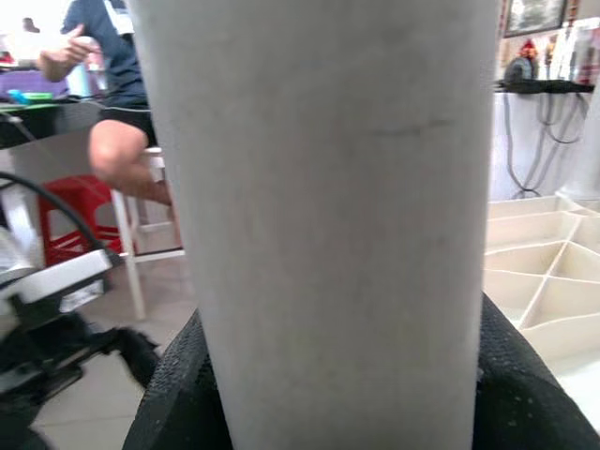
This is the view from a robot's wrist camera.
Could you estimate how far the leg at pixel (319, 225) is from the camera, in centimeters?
5.4 centimeters.

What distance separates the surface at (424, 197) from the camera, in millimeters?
53 millimeters.

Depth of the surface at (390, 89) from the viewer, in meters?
0.048 meters.

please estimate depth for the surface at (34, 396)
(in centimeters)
24.3 centimeters.

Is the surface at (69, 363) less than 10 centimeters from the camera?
Nope.

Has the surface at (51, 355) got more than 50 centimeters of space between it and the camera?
Nope.

